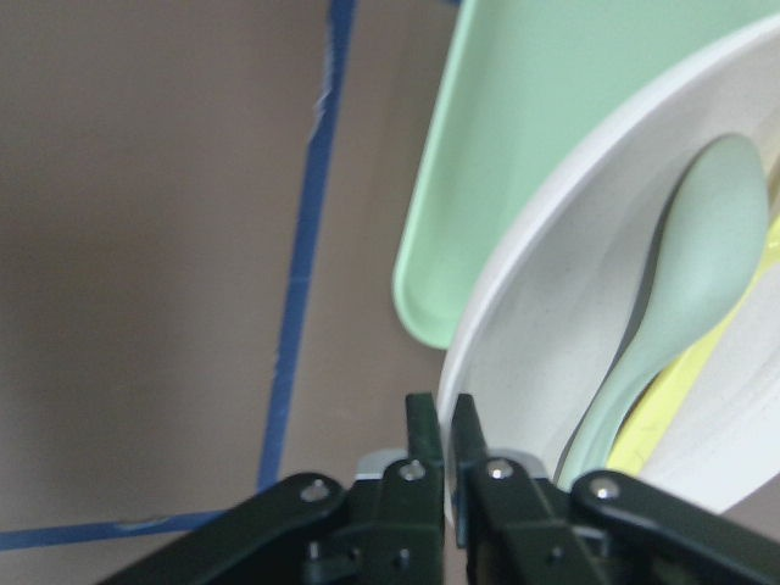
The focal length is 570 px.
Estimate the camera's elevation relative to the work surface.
8.8 inches
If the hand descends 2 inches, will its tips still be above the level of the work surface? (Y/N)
Y
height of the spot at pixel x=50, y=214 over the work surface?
0.0 inches
